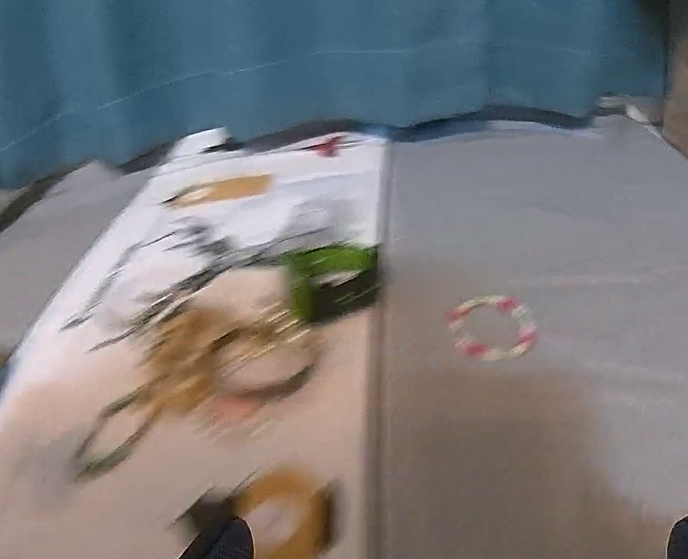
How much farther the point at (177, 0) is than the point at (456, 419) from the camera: 32.5 cm.
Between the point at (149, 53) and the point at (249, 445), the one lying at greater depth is the point at (149, 53).
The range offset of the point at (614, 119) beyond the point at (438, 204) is 15.5 cm.
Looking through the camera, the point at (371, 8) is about 48.2 cm away.
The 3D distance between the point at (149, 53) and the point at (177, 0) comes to 7.8 cm.
